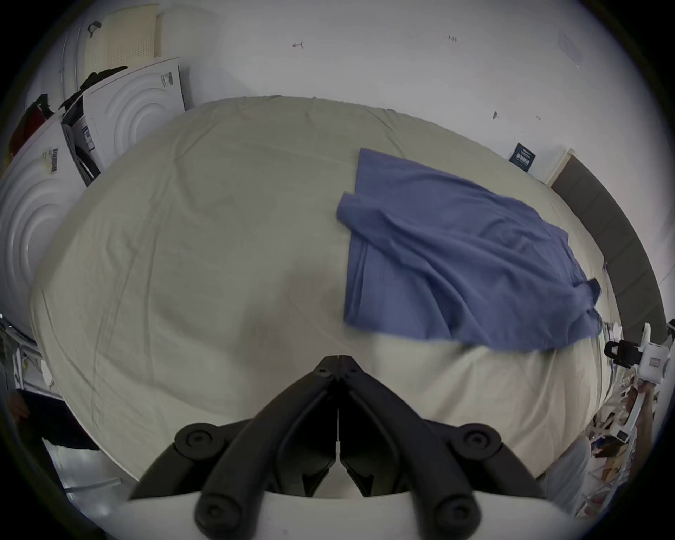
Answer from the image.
Point <201, 335> is at a depth of 20.8 centimetres.
In camera coordinates, point <192, 357> has a depth of 19.7 centimetres.
Point <445, 153> is at a depth of 38.6 centimetres.
Of the pair point <394, 147> and point <195, 168>, the one farther out is point <394, 147>.
Point <338, 135> is farther from the camera than point <178, 173> by 8.7 centimetres.
Going straight from point <195, 168> to point <192, 357> covers 31.6 centimetres.
